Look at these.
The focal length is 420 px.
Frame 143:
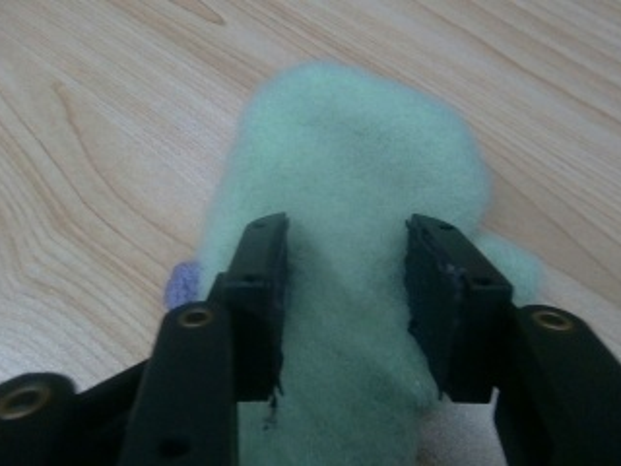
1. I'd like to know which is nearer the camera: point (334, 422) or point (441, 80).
Point (334, 422)
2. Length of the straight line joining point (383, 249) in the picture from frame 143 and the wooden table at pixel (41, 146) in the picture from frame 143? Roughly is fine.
5 inches
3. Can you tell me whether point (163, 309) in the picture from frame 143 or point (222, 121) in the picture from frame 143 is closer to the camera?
Point (163, 309) in the picture from frame 143
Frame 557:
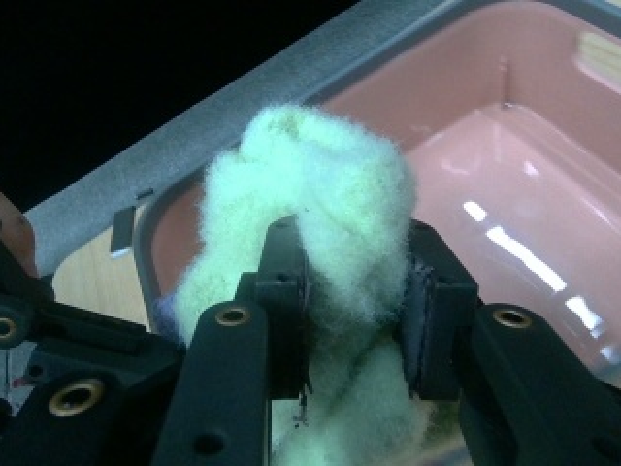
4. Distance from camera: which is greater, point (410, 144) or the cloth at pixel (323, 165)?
Point (410, 144)
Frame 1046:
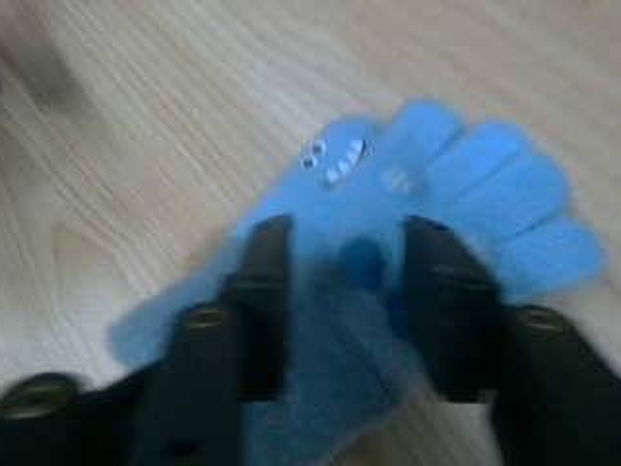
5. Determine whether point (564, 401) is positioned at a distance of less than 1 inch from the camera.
No
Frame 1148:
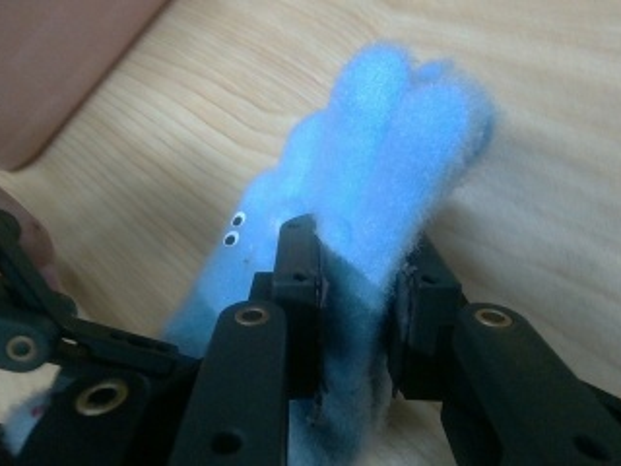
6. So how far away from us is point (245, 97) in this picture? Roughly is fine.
8 inches
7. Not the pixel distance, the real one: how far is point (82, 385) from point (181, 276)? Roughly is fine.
5 inches
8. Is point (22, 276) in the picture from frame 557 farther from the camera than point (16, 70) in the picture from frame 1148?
No
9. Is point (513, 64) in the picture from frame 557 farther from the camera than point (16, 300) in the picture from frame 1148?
Yes
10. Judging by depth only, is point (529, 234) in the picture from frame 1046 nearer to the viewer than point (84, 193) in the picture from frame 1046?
Yes
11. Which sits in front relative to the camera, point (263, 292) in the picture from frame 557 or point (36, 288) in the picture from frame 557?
Point (263, 292) in the picture from frame 557
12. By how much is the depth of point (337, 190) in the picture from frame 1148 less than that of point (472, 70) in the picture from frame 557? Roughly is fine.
8 inches
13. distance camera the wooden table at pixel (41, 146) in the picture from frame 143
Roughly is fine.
5 inches
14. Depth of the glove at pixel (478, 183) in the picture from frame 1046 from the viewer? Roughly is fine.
5 inches
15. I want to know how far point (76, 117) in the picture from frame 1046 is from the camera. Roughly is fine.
7 inches
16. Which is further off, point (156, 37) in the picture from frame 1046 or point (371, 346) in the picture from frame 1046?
Point (156, 37) in the picture from frame 1046
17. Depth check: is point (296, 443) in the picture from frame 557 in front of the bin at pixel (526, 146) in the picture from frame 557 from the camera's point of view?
Yes
